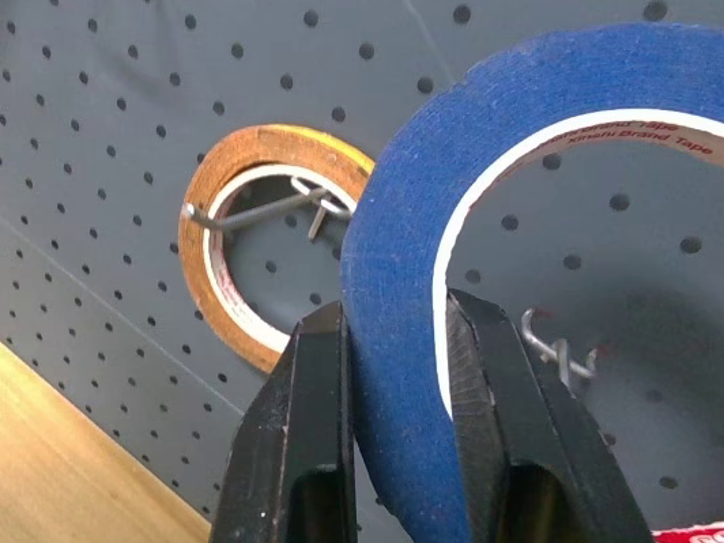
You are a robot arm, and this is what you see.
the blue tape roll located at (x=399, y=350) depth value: 3.5 in.
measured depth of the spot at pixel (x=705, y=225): 6.0 in.
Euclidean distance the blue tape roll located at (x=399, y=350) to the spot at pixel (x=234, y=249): 5.9 in.
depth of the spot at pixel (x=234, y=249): 8.8 in.
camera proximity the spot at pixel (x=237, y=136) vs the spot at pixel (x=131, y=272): The spot at pixel (x=237, y=136).
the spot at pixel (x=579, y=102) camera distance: 3.7 in.
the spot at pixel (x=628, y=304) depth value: 6.6 in.
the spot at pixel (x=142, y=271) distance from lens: 10.1 in.
